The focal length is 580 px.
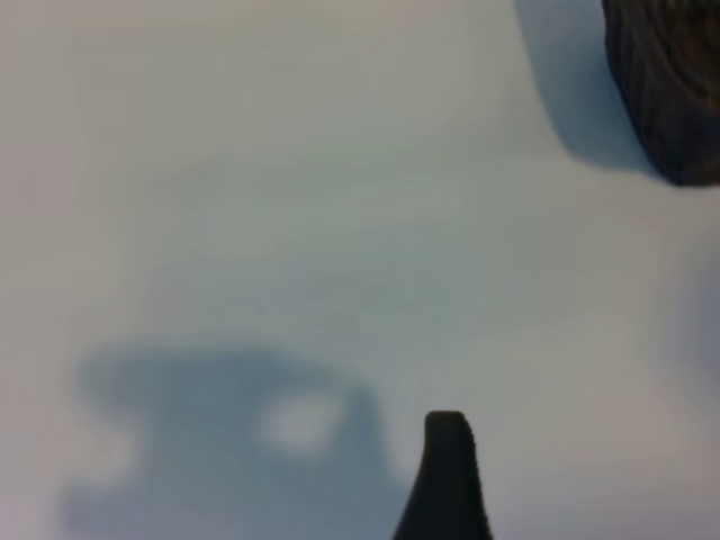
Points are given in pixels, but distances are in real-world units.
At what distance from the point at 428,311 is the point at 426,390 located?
0.050 metres

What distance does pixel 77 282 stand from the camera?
1.228ft

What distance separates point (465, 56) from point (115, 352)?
1.096ft

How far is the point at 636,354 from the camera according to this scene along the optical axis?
35.3 centimetres

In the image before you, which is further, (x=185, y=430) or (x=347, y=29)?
(x=347, y=29)

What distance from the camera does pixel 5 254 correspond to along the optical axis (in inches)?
15.08

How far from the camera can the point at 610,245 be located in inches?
15.22

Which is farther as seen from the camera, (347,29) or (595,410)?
(347,29)

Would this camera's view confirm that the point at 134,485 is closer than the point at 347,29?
Yes

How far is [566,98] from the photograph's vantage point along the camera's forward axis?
443mm

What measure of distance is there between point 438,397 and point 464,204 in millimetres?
135

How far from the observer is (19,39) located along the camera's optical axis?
469 mm

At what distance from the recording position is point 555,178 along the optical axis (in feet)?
1.347

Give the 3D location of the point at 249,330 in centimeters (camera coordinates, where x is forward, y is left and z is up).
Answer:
(36.0, 7.3, -4.7)

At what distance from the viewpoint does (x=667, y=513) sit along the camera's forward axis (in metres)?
0.314

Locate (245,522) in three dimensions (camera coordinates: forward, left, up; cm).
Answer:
(31.2, 6.5, -14.3)

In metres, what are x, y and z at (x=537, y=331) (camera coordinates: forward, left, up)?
(0.360, -0.105, -0.047)

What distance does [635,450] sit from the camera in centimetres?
32.8

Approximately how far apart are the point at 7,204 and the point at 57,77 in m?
0.115

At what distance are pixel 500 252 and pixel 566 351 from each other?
0.075m

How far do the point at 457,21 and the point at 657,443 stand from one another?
13.60 inches
